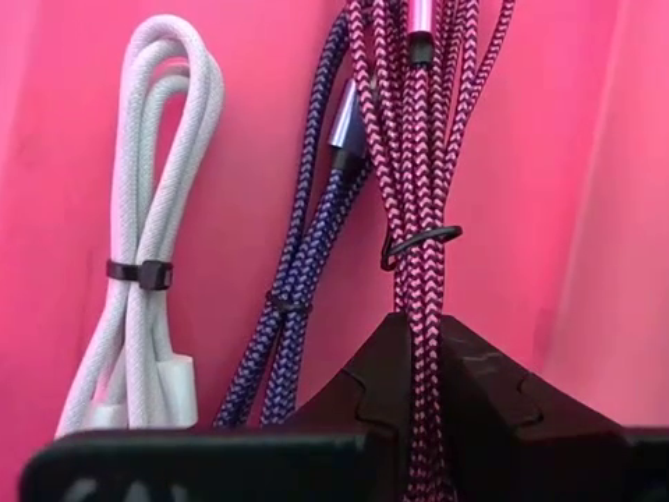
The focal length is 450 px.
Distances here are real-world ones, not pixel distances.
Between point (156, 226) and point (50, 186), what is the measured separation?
0.031 meters

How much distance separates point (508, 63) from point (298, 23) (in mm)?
68

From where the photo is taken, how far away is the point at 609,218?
0.482 ft

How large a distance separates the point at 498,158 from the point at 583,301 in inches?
2.32

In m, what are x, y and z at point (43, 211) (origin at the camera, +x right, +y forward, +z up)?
(-0.069, 0.114, 0.009)

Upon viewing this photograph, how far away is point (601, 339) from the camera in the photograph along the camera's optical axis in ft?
0.464

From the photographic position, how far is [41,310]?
116 millimetres

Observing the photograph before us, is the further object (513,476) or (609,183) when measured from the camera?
(609,183)

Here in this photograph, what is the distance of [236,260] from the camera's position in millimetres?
126

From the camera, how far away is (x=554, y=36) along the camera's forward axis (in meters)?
0.145

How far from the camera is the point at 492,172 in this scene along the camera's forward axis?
14.4 centimetres

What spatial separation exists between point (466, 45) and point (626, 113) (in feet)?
0.254

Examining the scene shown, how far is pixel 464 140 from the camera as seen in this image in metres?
0.140

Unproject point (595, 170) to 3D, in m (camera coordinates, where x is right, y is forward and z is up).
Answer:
(0.093, 0.152, 0.029)

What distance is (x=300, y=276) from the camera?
4.54 inches

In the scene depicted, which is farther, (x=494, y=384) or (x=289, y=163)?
(x=289, y=163)
